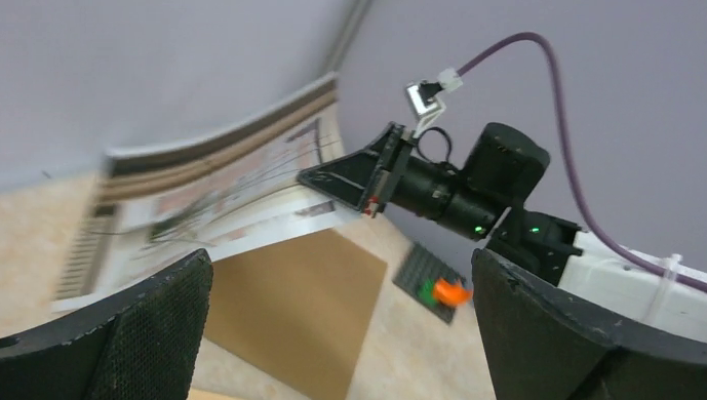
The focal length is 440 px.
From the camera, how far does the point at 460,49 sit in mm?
795

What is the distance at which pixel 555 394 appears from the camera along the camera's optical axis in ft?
0.303

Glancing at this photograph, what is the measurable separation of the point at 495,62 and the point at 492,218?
0.426 meters

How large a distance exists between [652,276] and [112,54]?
0.668m

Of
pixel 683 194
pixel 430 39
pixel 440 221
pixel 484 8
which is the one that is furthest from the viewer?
pixel 430 39

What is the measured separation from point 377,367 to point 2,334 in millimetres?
479

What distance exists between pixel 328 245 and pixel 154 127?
0.359 m

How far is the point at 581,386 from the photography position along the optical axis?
0.083m

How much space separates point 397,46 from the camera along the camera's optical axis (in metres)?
0.864

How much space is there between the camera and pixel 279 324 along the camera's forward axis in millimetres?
639

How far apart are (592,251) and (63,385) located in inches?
17.27

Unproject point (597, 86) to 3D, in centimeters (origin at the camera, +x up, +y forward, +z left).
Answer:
(17.4, 68.8, -37.5)

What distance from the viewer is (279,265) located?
71.2 cm

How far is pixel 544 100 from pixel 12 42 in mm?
743

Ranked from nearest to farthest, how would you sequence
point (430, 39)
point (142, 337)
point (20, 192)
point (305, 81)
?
point (142, 337) → point (20, 192) → point (430, 39) → point (305, 81)

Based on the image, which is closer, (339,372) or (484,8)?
(339,372)

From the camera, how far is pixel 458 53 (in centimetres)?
79.9

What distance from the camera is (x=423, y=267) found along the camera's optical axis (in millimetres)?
857

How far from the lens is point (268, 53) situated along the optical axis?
2.642 feet

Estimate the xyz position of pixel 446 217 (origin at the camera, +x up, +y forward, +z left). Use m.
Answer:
(-0.018, 0.455, -0.095)

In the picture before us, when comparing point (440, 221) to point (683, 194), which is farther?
point (683, 194)

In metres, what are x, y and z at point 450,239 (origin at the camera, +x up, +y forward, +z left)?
(-0.079, 0.894, -0.195)

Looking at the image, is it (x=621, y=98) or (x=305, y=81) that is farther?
(x=305, y=81)
